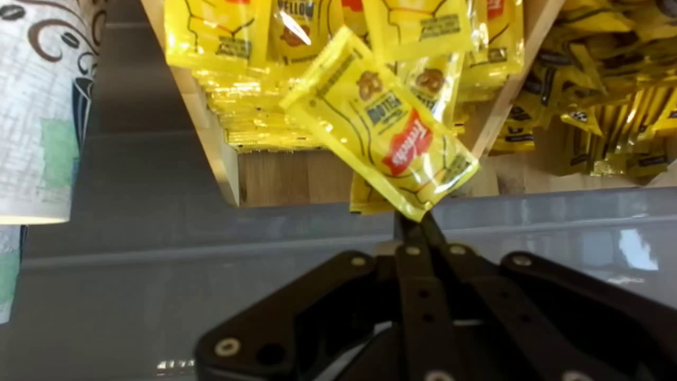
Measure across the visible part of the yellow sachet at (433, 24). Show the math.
True span ≈ 3.8 cm
Opposite edges: (369, 31), (469, 21)
Apparent span = √((469 − 369)² + (31 − 21)²) = 100 px
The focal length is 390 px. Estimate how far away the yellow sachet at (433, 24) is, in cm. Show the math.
Distance = focal length × true span ÷ apparent span = 390 × 3.8 ÷ 100 = 14.8 cm
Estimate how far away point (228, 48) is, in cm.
15.2
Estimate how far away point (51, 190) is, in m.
0.152
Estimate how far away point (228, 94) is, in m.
0.186
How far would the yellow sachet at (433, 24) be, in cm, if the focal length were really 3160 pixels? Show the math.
Distance = focal length × true span ÷ apparent span = 3160 × 3.8 ÷ 100 = 120.1 cm
